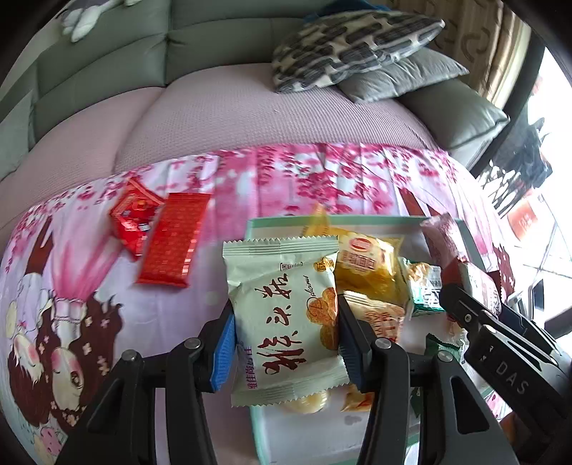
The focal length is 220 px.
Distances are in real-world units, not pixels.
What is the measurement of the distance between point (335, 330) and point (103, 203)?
32.9cm

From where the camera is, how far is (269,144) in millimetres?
323

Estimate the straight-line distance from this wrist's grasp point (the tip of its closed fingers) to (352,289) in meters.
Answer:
0.079

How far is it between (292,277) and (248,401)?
6.8 centimetres

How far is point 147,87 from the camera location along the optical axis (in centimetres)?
53.5

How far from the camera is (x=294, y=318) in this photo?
10.0 cm

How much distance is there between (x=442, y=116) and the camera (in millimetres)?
376

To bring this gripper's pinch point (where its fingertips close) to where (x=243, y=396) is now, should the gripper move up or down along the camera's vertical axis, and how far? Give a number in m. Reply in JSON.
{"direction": "down", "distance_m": 0.040}

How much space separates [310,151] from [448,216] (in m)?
0.218

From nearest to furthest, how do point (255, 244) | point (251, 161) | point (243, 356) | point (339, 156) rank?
point (243, 356), point (255, 244), point (251, 161), point (339, 156)

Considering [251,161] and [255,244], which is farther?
[251,161]

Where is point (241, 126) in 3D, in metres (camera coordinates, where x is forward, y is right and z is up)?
(0.329, -0.075, 0.204)

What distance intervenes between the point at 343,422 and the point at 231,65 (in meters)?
0.912

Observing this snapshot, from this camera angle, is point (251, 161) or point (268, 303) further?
point (251, 161)

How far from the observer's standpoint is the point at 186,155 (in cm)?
30.8

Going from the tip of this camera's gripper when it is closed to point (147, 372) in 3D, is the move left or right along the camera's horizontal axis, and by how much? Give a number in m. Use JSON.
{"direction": "left", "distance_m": 0.053}

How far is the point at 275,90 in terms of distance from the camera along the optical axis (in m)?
0.379

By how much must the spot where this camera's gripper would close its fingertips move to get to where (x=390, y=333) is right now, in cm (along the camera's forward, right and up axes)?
(0.8, 7.8, -3.0)

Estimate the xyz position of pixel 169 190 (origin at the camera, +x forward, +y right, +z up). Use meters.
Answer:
(0.249, -0.149, 0.072)

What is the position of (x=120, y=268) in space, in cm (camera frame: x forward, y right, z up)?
(19.2, -18.2, -2.5)

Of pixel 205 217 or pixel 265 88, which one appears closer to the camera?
pixel 205 217

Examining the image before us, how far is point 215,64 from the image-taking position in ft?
1.794

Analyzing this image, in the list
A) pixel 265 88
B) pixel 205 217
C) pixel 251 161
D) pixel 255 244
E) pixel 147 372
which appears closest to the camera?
pixel 147 372

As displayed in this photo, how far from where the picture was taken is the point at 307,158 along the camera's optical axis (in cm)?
29.8

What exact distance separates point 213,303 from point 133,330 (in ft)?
0.294

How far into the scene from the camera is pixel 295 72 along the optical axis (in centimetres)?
35.5
